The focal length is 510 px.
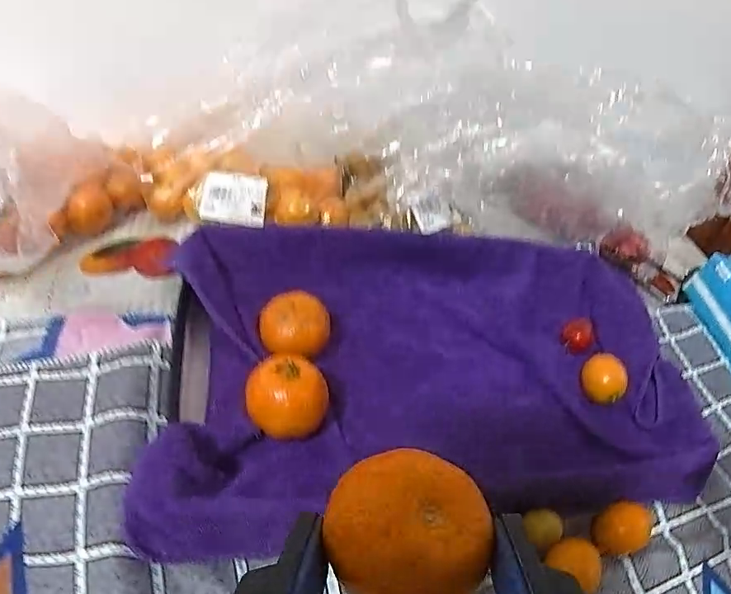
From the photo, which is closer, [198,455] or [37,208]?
[198,455]

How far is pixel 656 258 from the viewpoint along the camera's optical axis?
45.8 cm

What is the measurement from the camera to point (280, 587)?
0.08 m

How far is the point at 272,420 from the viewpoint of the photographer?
9.50 inches

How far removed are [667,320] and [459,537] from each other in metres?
0.40

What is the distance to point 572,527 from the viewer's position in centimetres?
24.6

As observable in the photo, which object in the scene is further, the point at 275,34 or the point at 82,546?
the point at 275,34

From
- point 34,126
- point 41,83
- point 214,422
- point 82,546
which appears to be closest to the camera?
point 82,546

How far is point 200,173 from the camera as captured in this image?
390 mm

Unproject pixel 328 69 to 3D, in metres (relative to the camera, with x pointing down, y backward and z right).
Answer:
(-0.182, -0.374, -0.031)

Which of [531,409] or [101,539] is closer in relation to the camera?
[101,539]

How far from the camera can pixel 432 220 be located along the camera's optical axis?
1.316ft

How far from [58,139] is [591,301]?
431 millimetres

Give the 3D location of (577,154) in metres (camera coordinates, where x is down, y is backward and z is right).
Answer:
(-0.118, -0.365, 0.161)

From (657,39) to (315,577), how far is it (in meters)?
0.59

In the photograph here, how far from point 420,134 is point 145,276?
9.31 inches

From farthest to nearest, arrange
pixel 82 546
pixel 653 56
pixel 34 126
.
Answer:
pixel 653 56 → pixel 34 126 → pixel 82 546

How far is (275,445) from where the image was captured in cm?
25.2

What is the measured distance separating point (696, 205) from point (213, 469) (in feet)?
1.79

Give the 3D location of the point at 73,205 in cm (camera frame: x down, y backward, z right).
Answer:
(-8.3, -35.3, -23.1)

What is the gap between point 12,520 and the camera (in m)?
0.19

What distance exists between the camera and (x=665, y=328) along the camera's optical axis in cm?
39.8

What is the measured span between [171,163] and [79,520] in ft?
0.93
